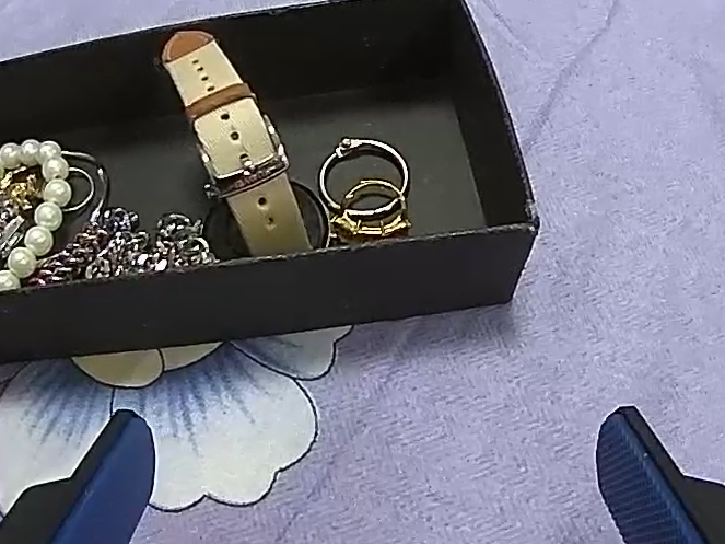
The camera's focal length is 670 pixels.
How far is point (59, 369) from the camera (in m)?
0.188
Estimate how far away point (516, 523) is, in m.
0.158
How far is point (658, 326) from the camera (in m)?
0.185
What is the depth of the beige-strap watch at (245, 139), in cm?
16.5
